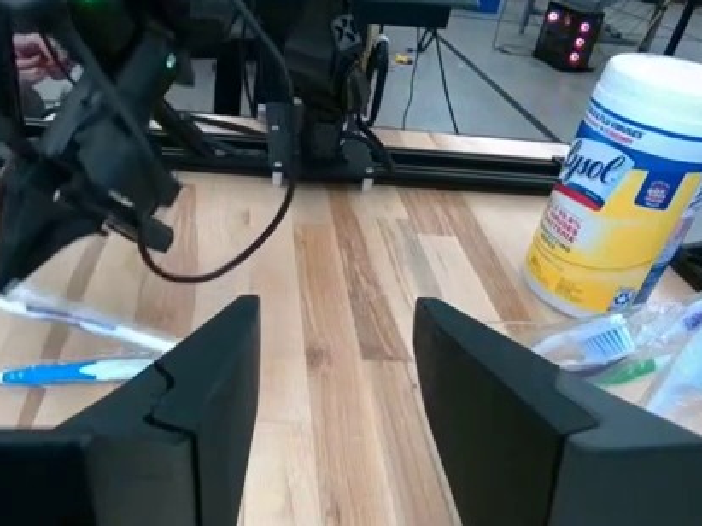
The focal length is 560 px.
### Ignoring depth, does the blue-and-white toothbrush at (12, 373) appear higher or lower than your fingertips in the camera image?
lower

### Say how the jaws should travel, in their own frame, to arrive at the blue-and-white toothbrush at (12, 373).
left: 19.3 cm, down: 16.7 cm and forward: 21.3 cm

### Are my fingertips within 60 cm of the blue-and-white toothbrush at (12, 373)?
yes

